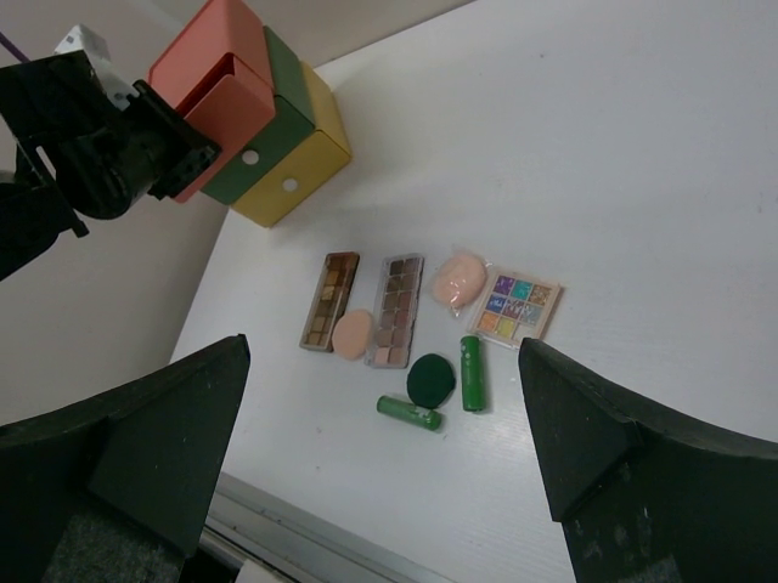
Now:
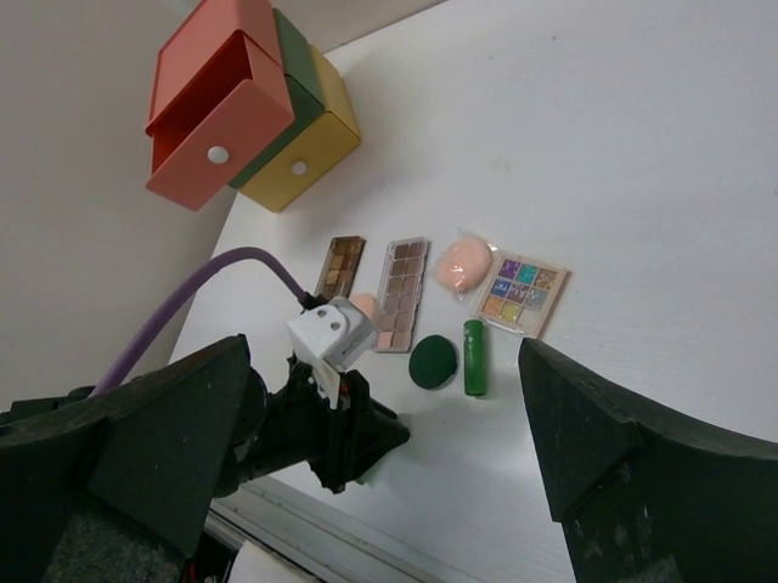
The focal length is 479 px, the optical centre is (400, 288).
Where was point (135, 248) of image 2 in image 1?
[127, 264]
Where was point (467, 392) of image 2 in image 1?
[465, 408]
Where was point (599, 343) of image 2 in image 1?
[593, 358]
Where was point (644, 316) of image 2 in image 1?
[636, 331]
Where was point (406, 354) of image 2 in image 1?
[404, 369]
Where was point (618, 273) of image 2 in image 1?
[609, 290]
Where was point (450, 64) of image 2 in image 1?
[440, 82]
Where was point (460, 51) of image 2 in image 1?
[449, 68]
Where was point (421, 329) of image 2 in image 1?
[417, 346]
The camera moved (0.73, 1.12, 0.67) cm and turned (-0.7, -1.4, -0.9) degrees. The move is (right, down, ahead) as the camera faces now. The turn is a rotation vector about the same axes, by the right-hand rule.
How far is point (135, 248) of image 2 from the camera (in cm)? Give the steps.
In image 1: (127, 264)
Lens distortion: small
With the camera's turn undone = (127, 264) rotated by (0.7, 1.4, 0.9) degrees = (143, 254)
Disparity in x = 143 − 135 = 8 px, too small to triangulate
Estimated depth ≈ 79.6 cm
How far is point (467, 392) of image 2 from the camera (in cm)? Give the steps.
In image 1: (465, 408)
Lens distortion: small
With the camera's turn undone = (465, 408) rotated by (0.7, 1.4, 0.9) degrees = (475, 403)
Disparity in y = 403 − 392 = 11 px
Pixels from centre = 403 − 288 = 115 px
Depth = (focal length × move down − pixels from centre × move ahead) ÷ disparity = (479 × 1.12 − 115 × 0.67) ÷ 11 = (536.48 − 77.05) ÷ 11 = 459.43 ÷ 11 = 41.8 cm
